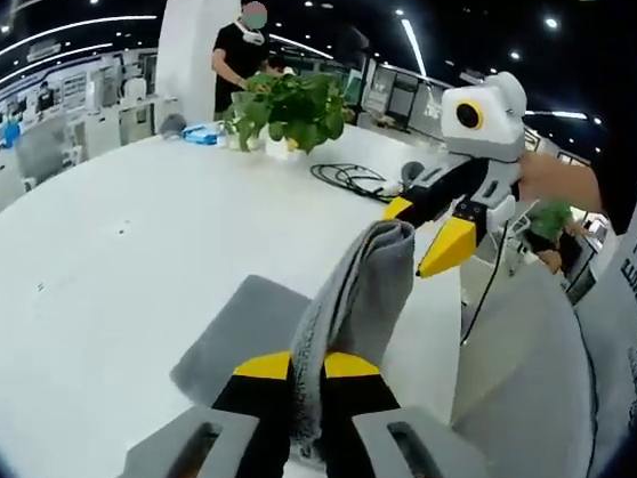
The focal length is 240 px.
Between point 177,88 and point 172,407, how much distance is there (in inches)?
131.48

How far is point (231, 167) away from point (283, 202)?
23.7 cm

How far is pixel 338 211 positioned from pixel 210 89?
2924 mm

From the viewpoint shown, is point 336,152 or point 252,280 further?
point 336,152

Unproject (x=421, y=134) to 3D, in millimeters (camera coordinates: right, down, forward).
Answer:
(2707, -2757, 5523)

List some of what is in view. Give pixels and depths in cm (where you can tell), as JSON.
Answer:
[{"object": "leafy green potted plant", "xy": [283, 106], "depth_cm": 58.4}, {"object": "small blue packet", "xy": [202, 134], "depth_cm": 77.4}, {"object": "coiled black cable", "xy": [354, 178]}, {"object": "grey terry towel", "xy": [233, 330], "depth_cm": 26.3}]

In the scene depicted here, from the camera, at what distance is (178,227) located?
0.390m

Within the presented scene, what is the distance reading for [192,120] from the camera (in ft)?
7.887

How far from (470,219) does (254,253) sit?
0.317 metres

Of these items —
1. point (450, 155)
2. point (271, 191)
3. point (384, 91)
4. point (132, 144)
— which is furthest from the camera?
point (384, 91)

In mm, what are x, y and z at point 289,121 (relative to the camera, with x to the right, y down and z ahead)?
(-78, -320, 602)

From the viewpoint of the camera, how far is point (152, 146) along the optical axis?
2.305 ft

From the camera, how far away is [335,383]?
0.073 m

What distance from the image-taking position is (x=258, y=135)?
0.726 metres

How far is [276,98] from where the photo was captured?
0.570 metres

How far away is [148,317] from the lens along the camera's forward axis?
0.240 m

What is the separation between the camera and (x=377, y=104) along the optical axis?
5.647m

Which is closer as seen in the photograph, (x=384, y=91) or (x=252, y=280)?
(x=252, y=280)
